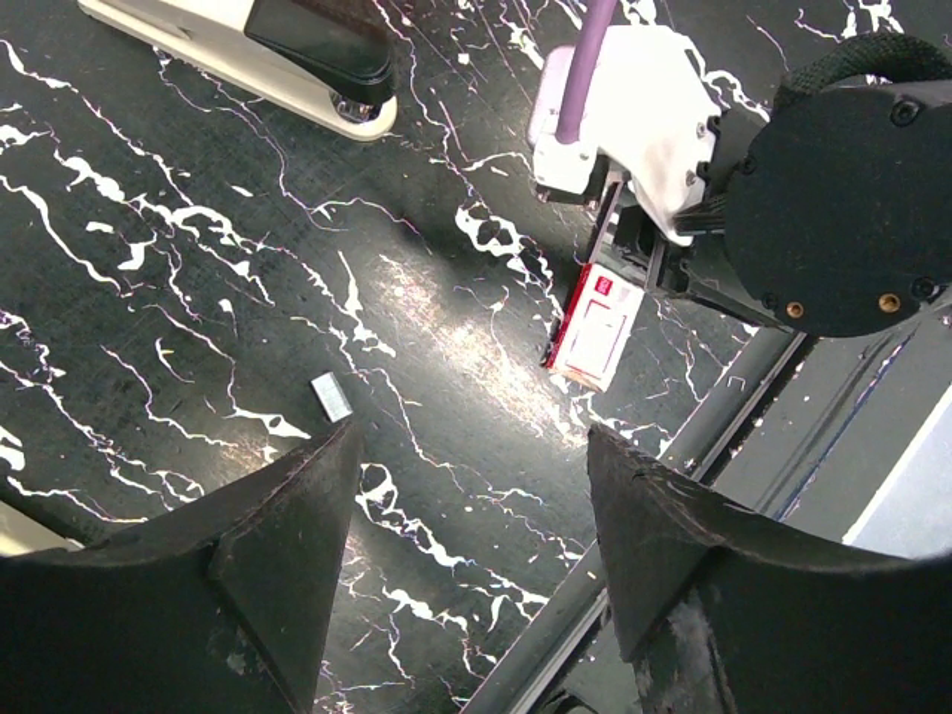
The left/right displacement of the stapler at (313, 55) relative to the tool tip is 7.1 cm left.
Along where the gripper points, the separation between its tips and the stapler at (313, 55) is 18.0 cm.
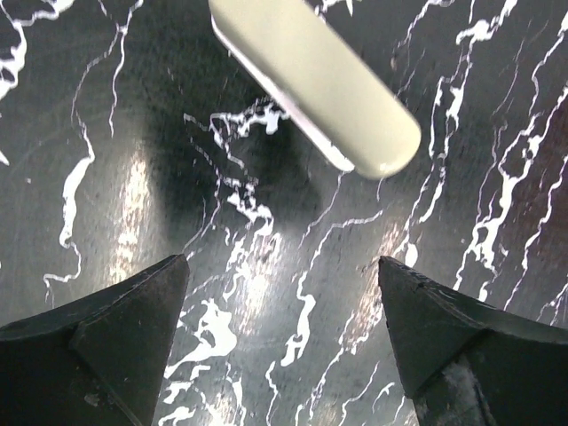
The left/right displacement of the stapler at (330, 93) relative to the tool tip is 1.9 cm right.
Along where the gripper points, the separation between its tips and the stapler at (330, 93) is 3.9 cm.
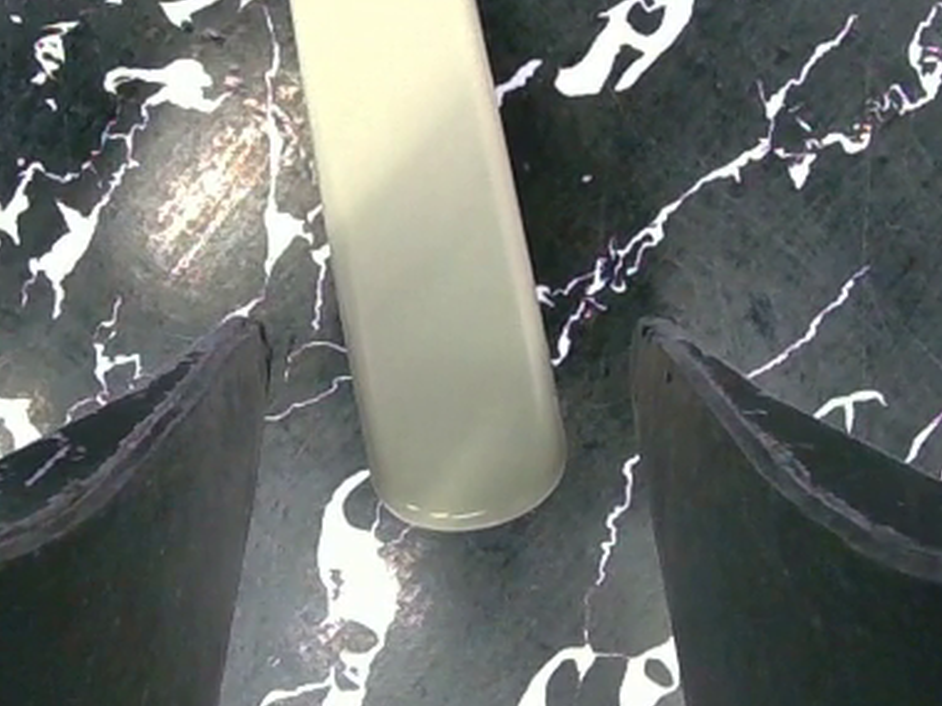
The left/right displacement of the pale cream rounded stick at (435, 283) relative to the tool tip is 0.2 cm left.
